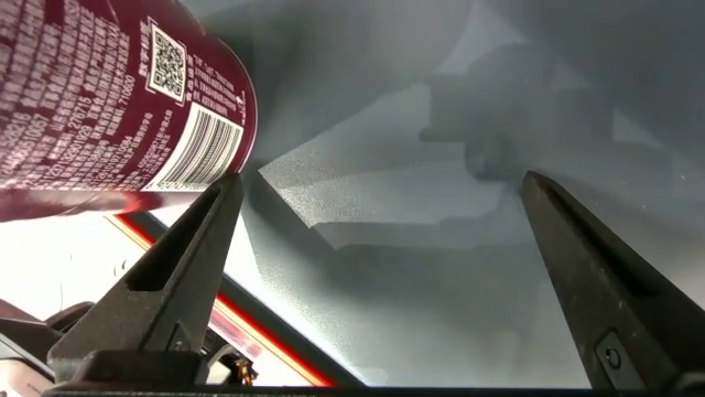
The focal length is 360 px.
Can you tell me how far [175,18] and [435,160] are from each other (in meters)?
0.09

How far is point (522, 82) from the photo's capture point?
5.20 inches

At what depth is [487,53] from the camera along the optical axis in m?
0.13

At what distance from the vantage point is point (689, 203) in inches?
5.15

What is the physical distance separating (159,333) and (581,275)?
9.8 cm

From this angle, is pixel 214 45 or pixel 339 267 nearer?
pixel 214 45

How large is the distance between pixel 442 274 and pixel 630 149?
82 millimetres

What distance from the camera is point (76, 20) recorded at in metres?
0.06

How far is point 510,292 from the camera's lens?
13.1 cm

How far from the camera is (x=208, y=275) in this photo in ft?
0.32

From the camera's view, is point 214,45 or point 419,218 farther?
point 419,218

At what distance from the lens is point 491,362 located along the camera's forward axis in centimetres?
13.1

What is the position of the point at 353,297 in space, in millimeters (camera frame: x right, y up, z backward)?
(1, -36, -132)

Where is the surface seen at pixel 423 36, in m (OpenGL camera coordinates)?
(0.027, 0.058, -0.132)

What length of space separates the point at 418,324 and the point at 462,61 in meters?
0.10

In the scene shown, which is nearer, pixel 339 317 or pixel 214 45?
pixel 214 45

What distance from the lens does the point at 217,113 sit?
10.3 centimetres

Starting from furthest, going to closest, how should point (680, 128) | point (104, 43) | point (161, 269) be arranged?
point (680, 128) → point (161, 269) → point (104, 43)

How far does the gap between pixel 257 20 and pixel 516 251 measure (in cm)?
12.7

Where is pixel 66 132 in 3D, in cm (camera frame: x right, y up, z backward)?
(-5.1, 1.1, -6.5)

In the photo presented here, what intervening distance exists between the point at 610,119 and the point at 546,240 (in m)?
0.06

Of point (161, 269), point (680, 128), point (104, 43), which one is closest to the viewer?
point (104, 43)

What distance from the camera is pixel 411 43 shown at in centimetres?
13.2
